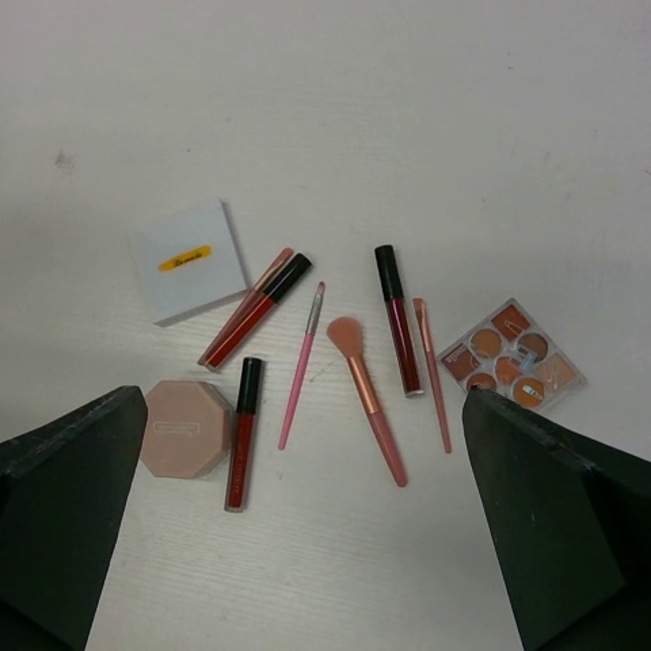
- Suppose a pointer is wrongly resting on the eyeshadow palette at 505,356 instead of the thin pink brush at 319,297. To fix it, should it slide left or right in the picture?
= left
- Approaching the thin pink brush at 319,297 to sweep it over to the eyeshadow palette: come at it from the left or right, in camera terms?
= left
